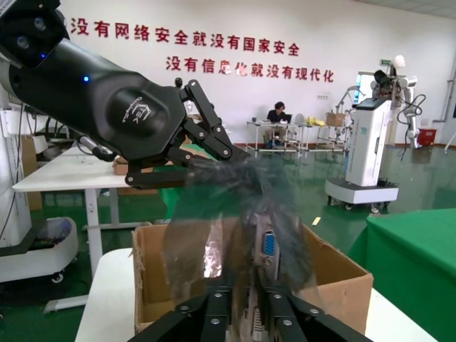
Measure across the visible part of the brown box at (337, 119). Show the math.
Actual size ≈ 34.7 cm
Edge pixels: (326, 119), (344, 120)
Apparent size = √((344 - 326)² + (120 - 119)²) = 18 px
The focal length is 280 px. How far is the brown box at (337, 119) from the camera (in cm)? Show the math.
Depth = focal length · actual size / apparent size = 280 · 34.7 / 18 = 539.8 cm
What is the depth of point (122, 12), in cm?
521.0
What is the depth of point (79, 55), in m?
0.23
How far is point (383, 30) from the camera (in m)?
6.17
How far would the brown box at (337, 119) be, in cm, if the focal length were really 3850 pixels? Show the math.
Depth = focal length · actual size / apparent size = 3850 · 34.7 / 18 = 7421.9 cm
